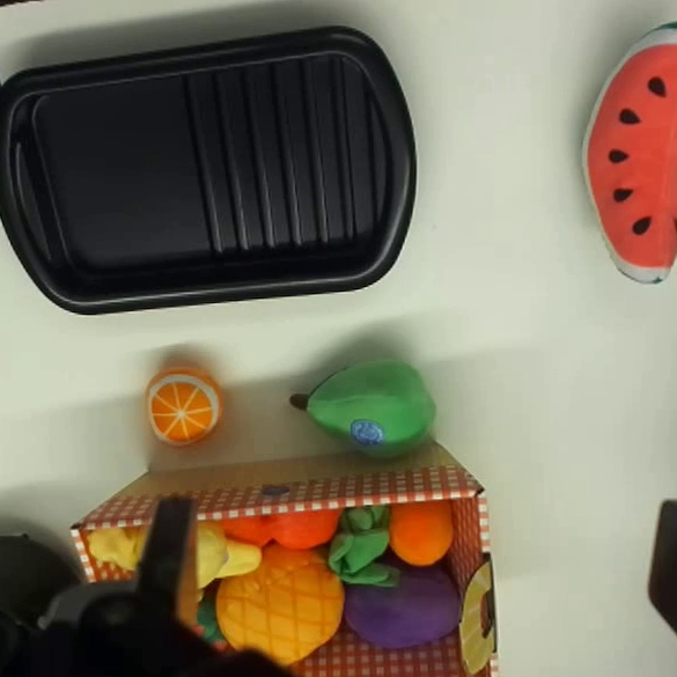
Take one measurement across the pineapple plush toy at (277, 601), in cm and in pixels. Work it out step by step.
Real size ≈ 6.9 cm
Edge pixels: (255, 571), (314, 649)
Apparent size = √((314 − 255)² + (649 − 571)²) = 98 px
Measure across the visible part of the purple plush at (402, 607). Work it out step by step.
Real size ≈ 6.0 cm
Edge pixels: (402, 564), (402, 647)
Apparent size = 647 − 564 = 83 px
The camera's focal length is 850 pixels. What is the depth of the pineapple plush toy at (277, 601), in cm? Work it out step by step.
Distance = focal length × real size ÷ apparent size = 850 × 6.9 ÷ 98 = 59.8 cm
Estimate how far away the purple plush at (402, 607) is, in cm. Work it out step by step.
Distance = focal length × real size ÷ apparent size = 850 × 6.0 ÷ 83 = 61.4 cm
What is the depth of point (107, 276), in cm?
56.8
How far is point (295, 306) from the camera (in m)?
0.570
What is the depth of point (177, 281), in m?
0.553
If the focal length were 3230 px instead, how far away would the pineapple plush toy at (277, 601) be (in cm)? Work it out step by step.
Distance = focal length × real size ÷ apparent size = 3230 × 6.9 ÷ 98 = 227.4 cm
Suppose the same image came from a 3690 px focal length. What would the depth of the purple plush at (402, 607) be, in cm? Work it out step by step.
Distance = focal length × real size ÷ apparent size = 3690 × 6.0 ÷ 83 = 266.7 cm
